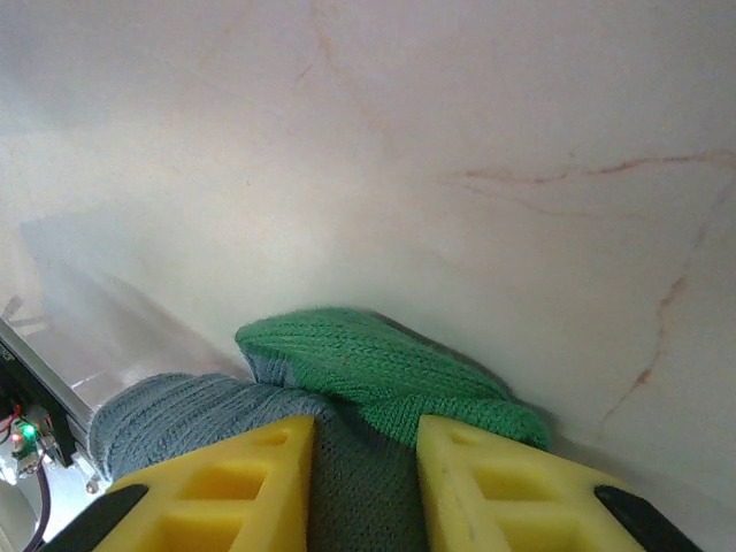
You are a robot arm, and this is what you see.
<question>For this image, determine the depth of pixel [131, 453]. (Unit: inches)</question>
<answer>4.0 in</answer>
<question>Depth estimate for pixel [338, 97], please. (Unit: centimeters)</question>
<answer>8.8 cm</answer>
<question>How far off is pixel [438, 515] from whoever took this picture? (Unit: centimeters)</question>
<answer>7.5 cm</answer>
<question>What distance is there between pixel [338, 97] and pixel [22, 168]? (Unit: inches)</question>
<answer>7.6 in</answer>
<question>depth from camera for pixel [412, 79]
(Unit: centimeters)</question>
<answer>7.8 cm</answer>
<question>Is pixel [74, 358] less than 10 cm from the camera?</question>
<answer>No</answer>
